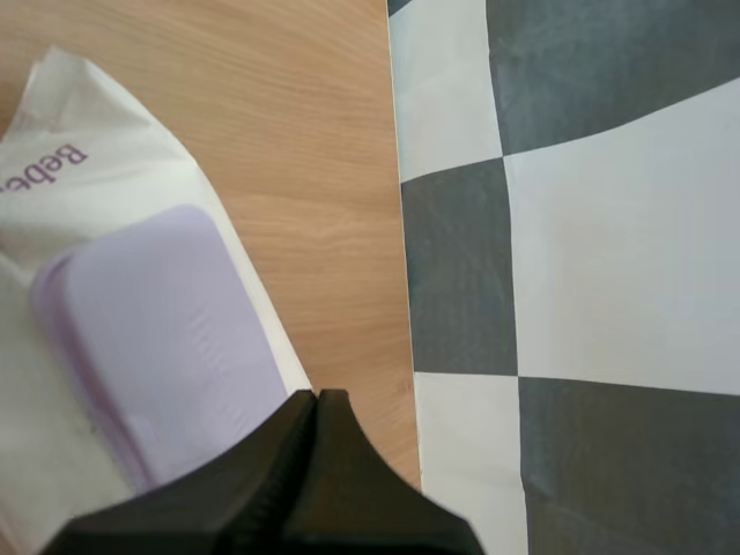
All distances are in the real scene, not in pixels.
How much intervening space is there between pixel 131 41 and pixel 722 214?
11.98 inches

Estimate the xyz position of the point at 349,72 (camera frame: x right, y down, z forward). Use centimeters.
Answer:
(-1.7, -15.7, 33.4)

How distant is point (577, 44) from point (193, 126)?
0.773 ft

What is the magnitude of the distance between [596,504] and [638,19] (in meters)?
0.279

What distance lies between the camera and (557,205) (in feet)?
0.950

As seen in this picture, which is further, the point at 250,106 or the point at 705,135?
the point at 250,106

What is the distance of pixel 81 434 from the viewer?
135 millimetres

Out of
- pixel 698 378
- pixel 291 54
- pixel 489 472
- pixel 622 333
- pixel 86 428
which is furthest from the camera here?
pixel 489 472

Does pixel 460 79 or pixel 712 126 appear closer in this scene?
pixel 712 126

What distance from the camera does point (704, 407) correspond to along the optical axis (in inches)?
8.25

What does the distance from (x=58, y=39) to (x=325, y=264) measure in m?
0.180

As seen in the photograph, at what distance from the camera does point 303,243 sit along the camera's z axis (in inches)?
11.49

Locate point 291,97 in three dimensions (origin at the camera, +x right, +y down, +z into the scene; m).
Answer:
(-0.053, -0.121, 0.293)

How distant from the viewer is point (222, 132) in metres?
0.255

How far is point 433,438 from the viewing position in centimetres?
35.1

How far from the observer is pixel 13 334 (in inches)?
5.23

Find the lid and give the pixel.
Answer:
(163, 335)

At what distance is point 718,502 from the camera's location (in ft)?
0.664
